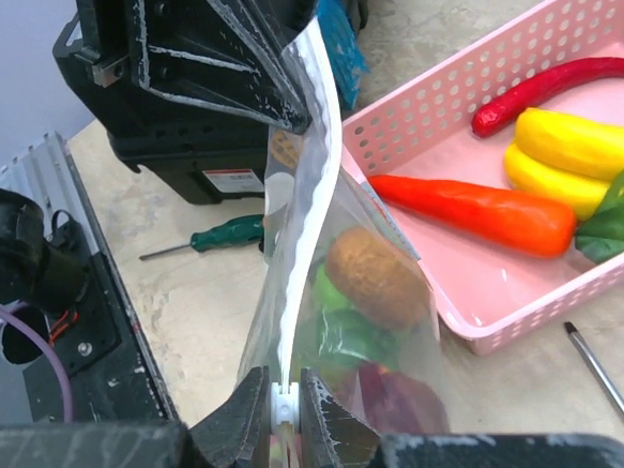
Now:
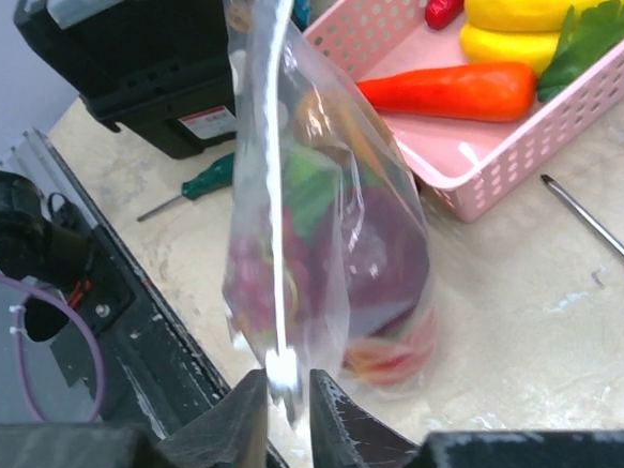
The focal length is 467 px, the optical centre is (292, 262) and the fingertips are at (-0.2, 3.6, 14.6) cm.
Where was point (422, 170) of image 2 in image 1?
[441, 301]
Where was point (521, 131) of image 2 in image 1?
[554, 295]
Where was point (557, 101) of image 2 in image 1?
[600, 269]
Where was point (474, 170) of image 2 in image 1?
[496, 326]
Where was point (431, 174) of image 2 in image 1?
[451, 310]
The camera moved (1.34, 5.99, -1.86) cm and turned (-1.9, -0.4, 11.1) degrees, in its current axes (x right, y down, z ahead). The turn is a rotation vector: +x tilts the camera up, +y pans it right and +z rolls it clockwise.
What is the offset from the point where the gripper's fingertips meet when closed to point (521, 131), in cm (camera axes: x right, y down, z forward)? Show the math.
In image 1: (554, 295)
Lens distortion: small
Corrected for the turn = (554, 295) rotated by (1.9, 0.4, -11.1) degrees = (558, 228)
Parallax in y = 228 - 131 = 97 px
Pixels from centre = 228 - 262 = -34 px
Depth = (focal length × move down - pixels from centre × move ahead) / parallax = (467 × 5.99 - (-34) × (-1.86)) / 97 = (2797.33 - 63.24) / 97 = 2734.09 / 97 = 28.2 cm
Right of the camera ≈ 14.0 cm
Down from the camera ≈ -8.0 cm
Offset = (right, down, depth) - fingertips = (14.0, -8.0, 28.2) - (-0.2, 3.6, 14.6) = (14.2, -11.6, 13.6) cm
Is that point where the fingertips would close? no
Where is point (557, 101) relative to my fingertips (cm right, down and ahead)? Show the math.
In image 1: (600, 269)
Lens distortion: small
Corrected for the turn = (600, 269) rotated by (1.9, 0.4, -11.1) degrees = (599, 193)
Parallax in y = 193 - 101 = 92 px
Pixels from centre = 193 - 262 = -69 px
Depth = (focal length × move down - pixels from centre × move ahead) / parallax = (467 × 5.99 - (-69) × (-1.86)) / 92 = (2797.33 - 128.34) / 92 = 2668.99 / 92 = 29.0 cm
Right of the camera ≈ 16.6 cm
Down from the camera ≈ -10.2 cm
Offset = (right, down, depth) - fingertips = (16.6, -10.2, 29.0) - (-0.2, 3.6, 14.6) = (16.8, -13.8, 14.4) cm
Is that point where the fingertips would close? no
